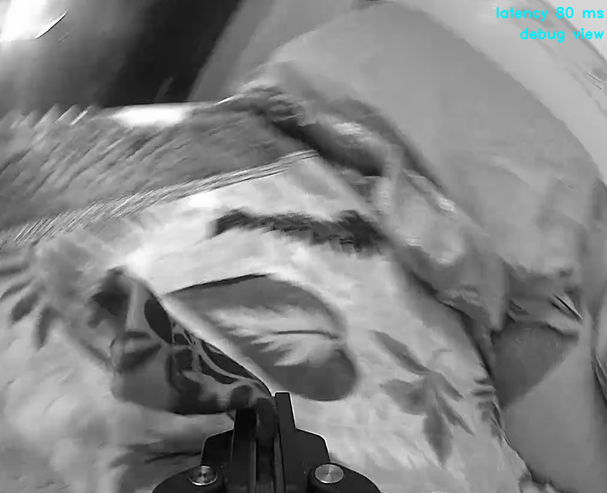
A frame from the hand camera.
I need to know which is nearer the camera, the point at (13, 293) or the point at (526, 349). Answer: The point at (13, 293) sits closer.
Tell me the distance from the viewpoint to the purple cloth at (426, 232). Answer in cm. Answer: It's roughly 36.9 cm from the lens.
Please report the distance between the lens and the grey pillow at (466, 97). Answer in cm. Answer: It's 48.1 cm away.
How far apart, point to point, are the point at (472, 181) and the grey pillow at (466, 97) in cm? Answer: Approximately 15.1 cm.
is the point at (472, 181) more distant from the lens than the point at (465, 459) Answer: yes
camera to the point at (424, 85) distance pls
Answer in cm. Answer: Its depth is about 47.8 cm.
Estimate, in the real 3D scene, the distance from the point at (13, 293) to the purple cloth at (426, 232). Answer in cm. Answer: Somewhere around 36.1 cm.
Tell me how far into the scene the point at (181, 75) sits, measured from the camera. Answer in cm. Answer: About 77.5 cm from the camera.
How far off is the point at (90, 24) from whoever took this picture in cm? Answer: About 52.4 cm from the camera.
